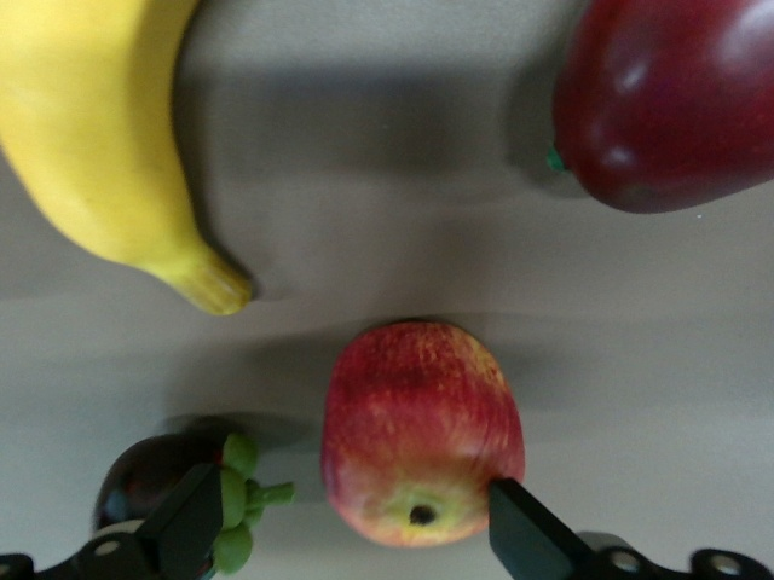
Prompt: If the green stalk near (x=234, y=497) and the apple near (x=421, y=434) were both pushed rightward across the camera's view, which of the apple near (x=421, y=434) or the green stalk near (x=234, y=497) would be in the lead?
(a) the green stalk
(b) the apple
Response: b

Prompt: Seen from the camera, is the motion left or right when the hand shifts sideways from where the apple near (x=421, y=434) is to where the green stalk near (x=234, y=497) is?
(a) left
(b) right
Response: a

